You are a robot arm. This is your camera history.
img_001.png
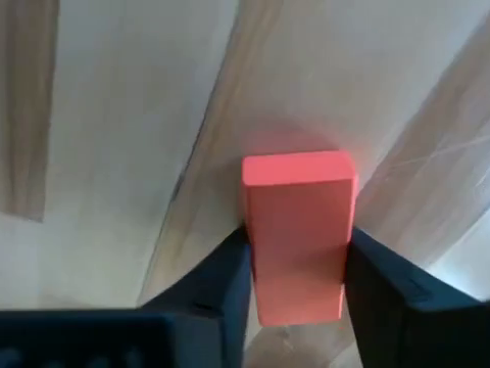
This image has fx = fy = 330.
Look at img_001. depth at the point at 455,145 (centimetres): 8.8
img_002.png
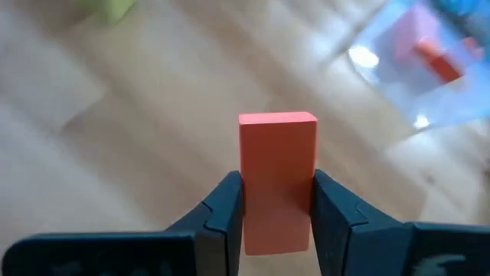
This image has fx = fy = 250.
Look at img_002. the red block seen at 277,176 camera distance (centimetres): 9.3
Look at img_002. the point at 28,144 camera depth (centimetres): 14.1
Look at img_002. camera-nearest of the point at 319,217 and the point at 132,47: point at 319,217
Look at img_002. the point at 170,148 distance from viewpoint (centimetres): 16.8
